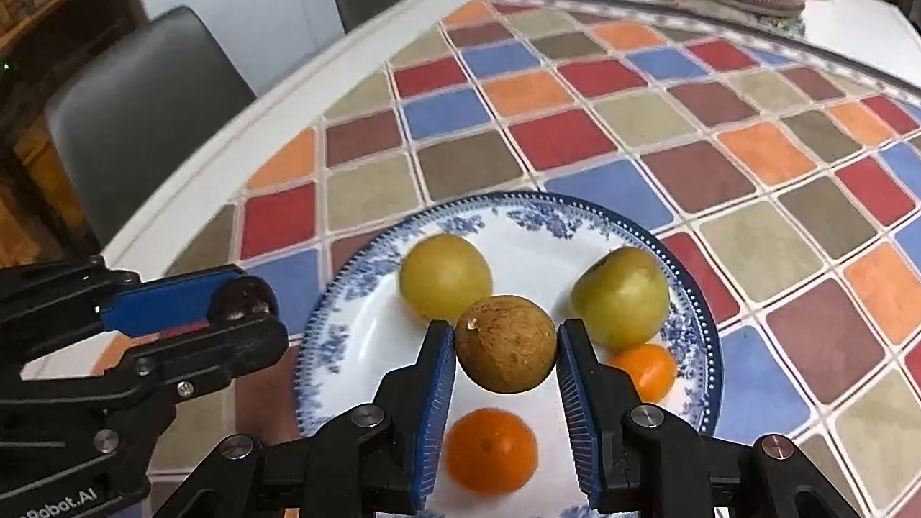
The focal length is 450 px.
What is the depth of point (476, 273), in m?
0.213
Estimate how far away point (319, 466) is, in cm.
6.3
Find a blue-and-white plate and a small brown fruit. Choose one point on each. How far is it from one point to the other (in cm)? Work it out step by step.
Blue-and-white plate: at (536, 242), depth ≈ 26.3 cm
Small brown fruit: at (504, 339), depth ≈ 10.9 cm
Gap across the image ≈ 2.4 cm
Depth gap = 26.3 - 10.9 = 15.4 cm
Distance = √(gap across the image² + depth gap²) = √(2.4² + 15.4²) = 15.6 cm
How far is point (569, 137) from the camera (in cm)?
34.0
